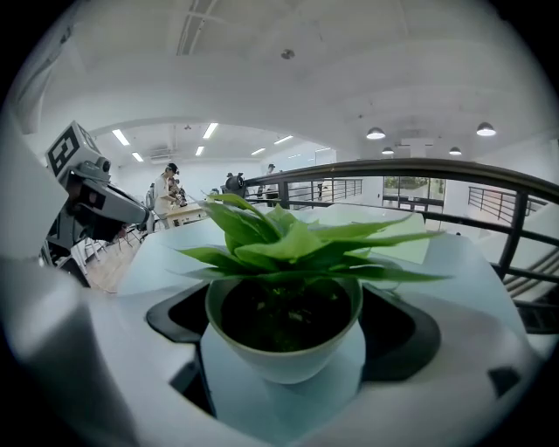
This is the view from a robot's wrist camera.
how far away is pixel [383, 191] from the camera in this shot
5842 millimetres.
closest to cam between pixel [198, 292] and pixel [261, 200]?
Pixel [198, 292], it seems.
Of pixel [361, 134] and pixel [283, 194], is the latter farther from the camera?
No
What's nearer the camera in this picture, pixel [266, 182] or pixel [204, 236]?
Pixel [204, 236], I think.
